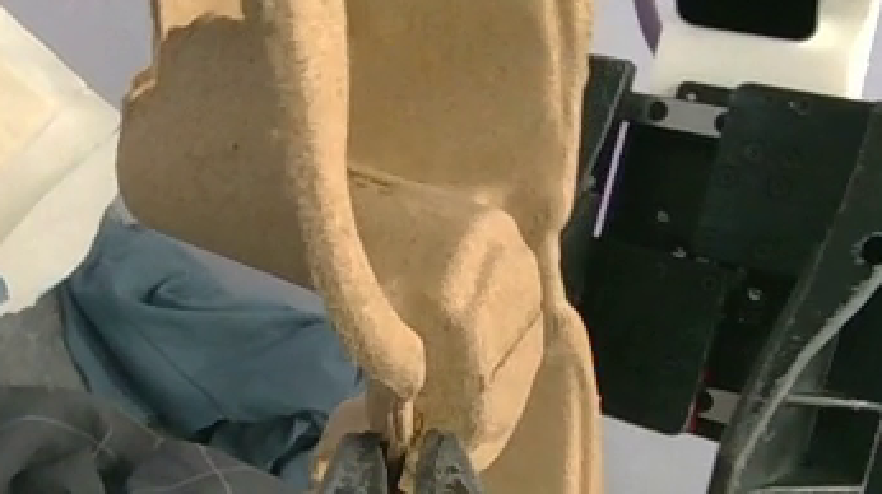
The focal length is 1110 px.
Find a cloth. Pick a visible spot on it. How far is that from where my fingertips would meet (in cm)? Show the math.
Where the fingertips would meet: pixel (404, 452), depth ≈ 14.9 cm
Cloth: pixel (223, 362), depth ≈ 74.6 cm
Forward = object depth - fingertip depth = 74.6 - 14.9 = 59.7 cm
Right of the fingertips ≈ -13.0 cm
Down from the fingertips ≈ 1.4 cm
Straight-line distance = √(forward² + right² + down²) = √(59.7² + (-13.0)² + 1.4²) = 61.1 cm
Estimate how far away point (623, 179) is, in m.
0.33
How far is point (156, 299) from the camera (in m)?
0.76
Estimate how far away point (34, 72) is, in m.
0.43
